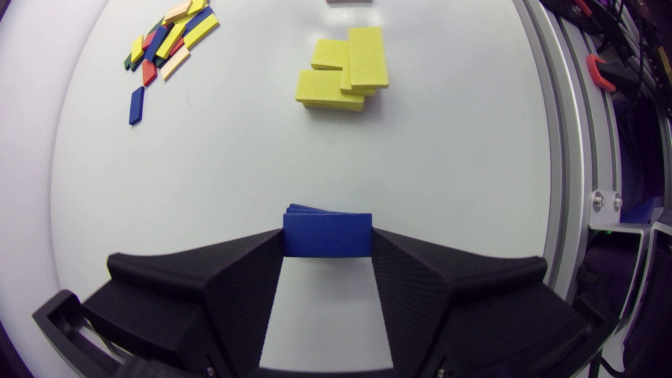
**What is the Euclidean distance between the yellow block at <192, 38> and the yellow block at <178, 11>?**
About 5.8cm

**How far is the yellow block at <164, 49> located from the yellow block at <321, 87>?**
About 19.8cm

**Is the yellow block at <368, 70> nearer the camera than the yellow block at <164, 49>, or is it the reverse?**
The yellow block at <368, 70>

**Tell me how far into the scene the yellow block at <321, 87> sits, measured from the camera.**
About 13.8cm

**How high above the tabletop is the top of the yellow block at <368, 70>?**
About 3.5cm

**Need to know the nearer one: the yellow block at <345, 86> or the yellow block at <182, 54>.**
The yellow block at <345, 86>

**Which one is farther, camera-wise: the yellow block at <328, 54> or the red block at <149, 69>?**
The red block

